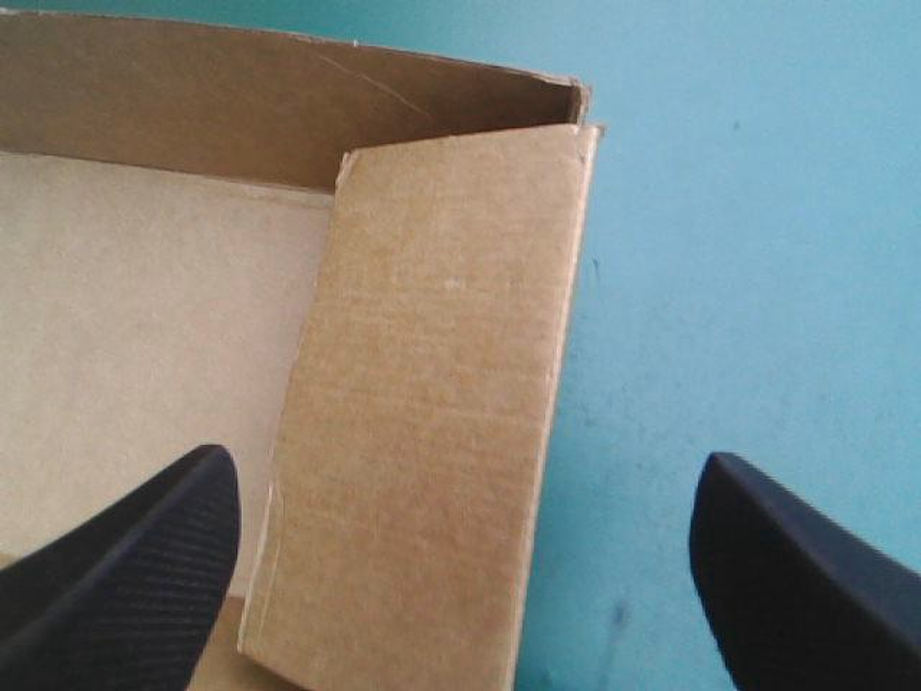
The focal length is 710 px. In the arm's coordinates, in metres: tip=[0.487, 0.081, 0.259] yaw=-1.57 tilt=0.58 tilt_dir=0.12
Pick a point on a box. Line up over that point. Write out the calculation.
Box: at (289, 248)
Spot straight below the gripper: (489, 481)
Gap right in the image ≈ -0.089 m
Gap up in the image ≈ 0.098 m
Image right, in the arm's axes = (cos(yaw), sin(yaw)) = (cos(-1.57), sin(-1.57)) = (0.001, -1.000)
Image up, in the arm's axes = (-sin(yaw), cos(yaw)) = (1.000, 0.001)
Move = gap right × image right + gap up × image up = -0.089 × (0.001, -1.000) + 0.098 × (1.000, 0.001) = (0.098, 0.089) m
Goal = tip + move = (0.487, 0.081) + (0.098, 0.089) = (0.585, 0.170) m
Distance to move = √(0.098² + 0.089²) = 0.132 m
Lined up before moving (within 0.02 m)? 0.132 ≥ 0.02, so no
